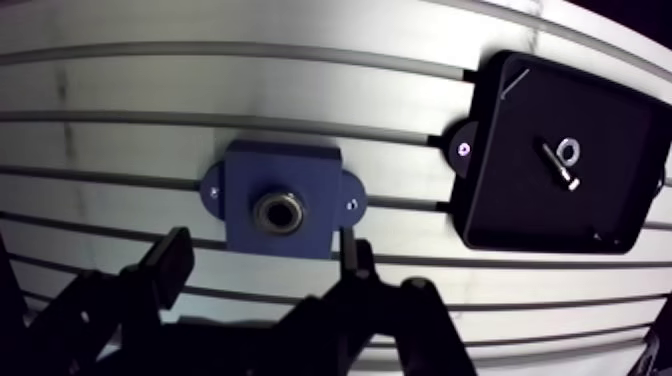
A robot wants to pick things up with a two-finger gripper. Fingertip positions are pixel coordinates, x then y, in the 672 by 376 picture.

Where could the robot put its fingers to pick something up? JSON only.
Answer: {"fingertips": [[550, 191], [567, 128]]}

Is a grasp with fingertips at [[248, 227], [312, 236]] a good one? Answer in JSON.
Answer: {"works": false, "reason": "too_narrow"}

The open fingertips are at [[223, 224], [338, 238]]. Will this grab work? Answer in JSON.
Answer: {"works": true}

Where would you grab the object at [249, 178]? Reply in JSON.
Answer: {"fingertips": [[220, 191], [347, 202]]}

